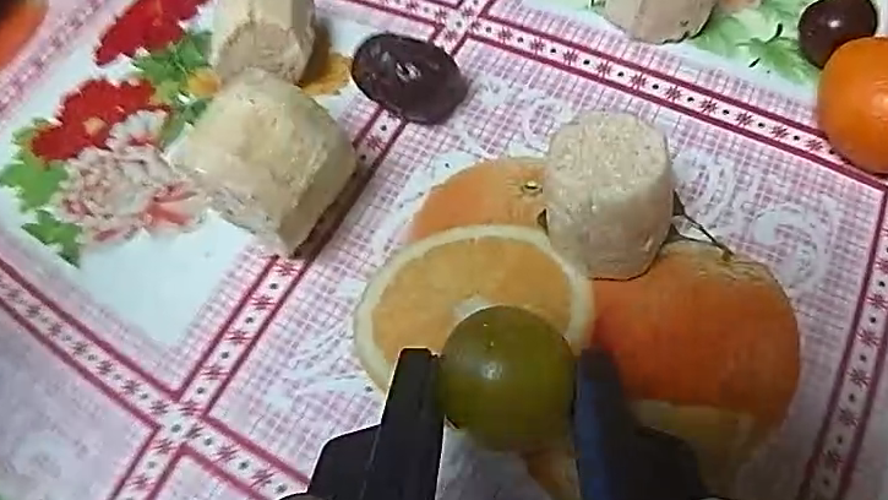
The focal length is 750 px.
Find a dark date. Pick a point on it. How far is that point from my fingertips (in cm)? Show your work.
Where the fingertips would meet: pixel (503, 385), depth ≈ 12.9 cm
Dark date: pixel (404, 76), depth ≈ 17.0 cm
Forward = object depth - fingertip depth = 17.0 - 12.9 = 4.1 cm
Right of the fingertips ≈ -2.2 cm
Down from the fingertips ≈ -5.9 cm
Distance = sqrt(forward^2 + right^2 + down^2) = sqrt(4.1^2 + (-2.2)^2 + (-5.9)^2) = 7.5 cm
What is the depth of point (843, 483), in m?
0.13
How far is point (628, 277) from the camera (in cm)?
15.3
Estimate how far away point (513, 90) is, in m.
0.18
